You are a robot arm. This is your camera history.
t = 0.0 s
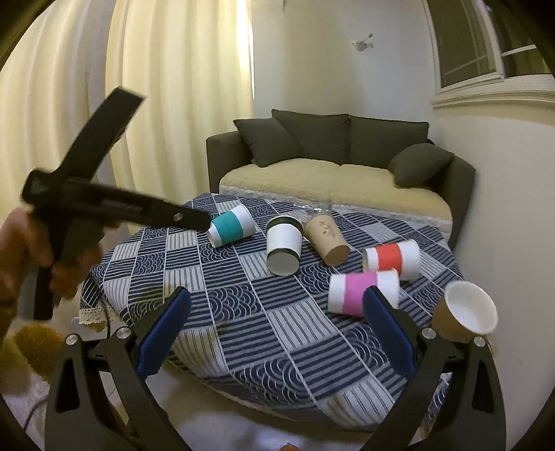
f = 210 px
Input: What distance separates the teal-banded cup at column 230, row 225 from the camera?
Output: 429 mm.
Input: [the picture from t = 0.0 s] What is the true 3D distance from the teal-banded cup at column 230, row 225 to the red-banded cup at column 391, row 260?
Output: 310 mm.
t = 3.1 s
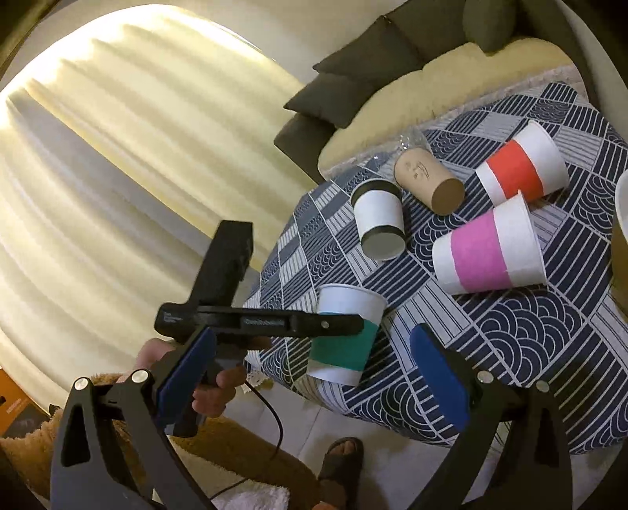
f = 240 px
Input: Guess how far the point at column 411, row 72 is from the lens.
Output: 806 mm.
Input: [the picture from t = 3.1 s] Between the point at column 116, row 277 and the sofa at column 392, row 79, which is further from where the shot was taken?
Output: The sofa at column 392, row 79.
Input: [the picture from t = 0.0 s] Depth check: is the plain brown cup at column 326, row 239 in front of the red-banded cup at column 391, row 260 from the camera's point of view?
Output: No.
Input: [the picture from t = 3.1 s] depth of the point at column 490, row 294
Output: 168 mm.
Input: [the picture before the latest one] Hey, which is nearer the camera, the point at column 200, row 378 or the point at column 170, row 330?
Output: The point at column 170, row 330.
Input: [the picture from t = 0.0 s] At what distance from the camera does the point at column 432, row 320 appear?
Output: 225 mm.
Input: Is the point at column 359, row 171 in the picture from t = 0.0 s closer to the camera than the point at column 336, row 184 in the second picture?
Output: No.
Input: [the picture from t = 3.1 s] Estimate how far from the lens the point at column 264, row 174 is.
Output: 1199 mm.
